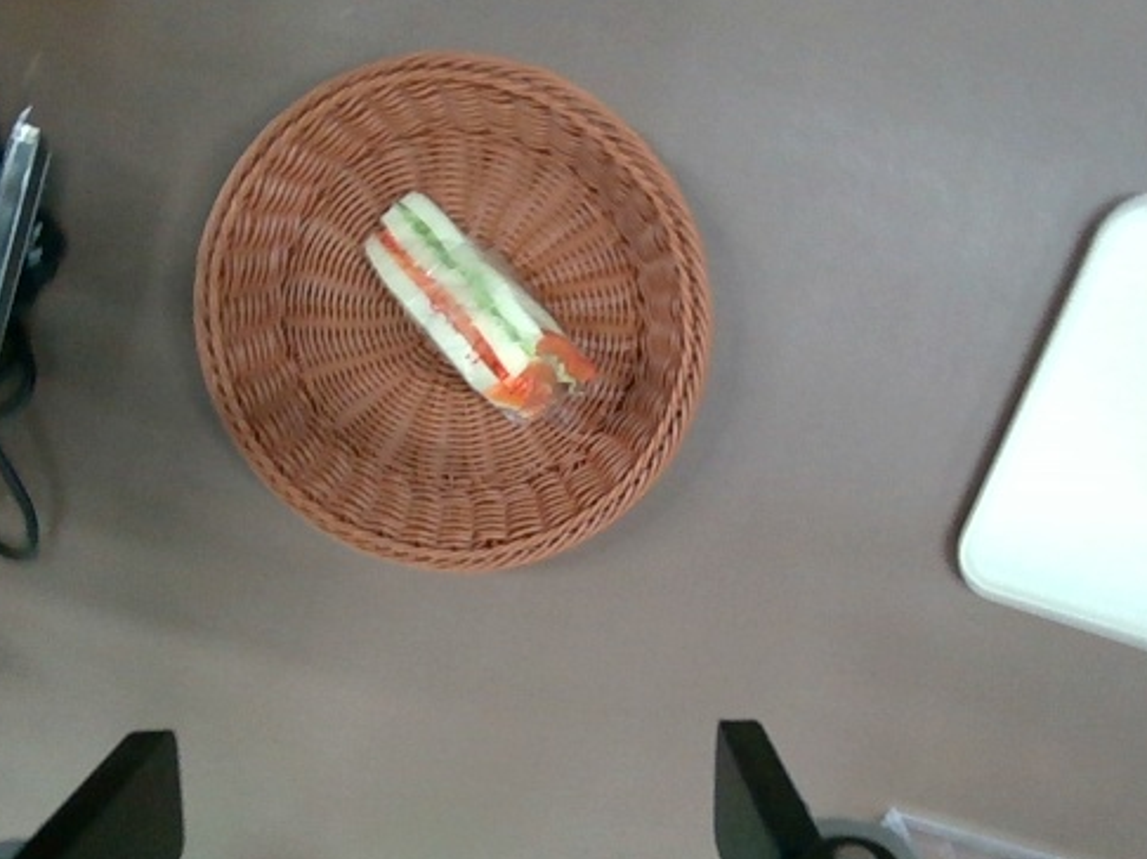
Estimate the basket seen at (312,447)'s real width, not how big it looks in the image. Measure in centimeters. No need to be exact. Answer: 29 centimeters
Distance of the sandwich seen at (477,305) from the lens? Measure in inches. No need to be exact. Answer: 18 inches
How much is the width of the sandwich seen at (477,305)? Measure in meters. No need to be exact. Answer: 0.05 meters
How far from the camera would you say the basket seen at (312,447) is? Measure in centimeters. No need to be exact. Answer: 57 centimeters
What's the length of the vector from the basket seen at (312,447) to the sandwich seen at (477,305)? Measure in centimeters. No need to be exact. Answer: 17 centimeters
